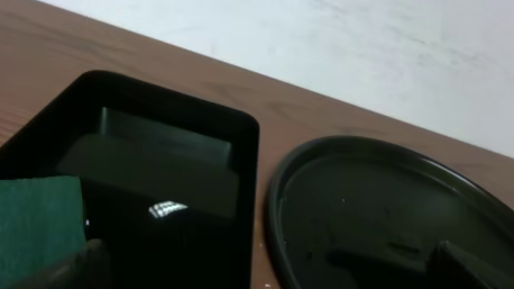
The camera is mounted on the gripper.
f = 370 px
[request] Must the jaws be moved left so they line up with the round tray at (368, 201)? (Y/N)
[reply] N
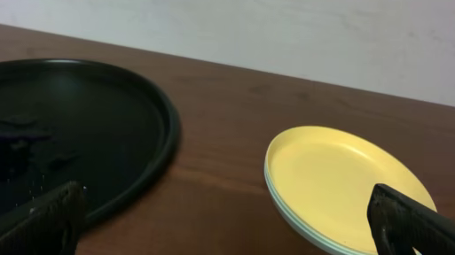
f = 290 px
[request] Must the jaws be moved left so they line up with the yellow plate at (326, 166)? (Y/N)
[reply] N
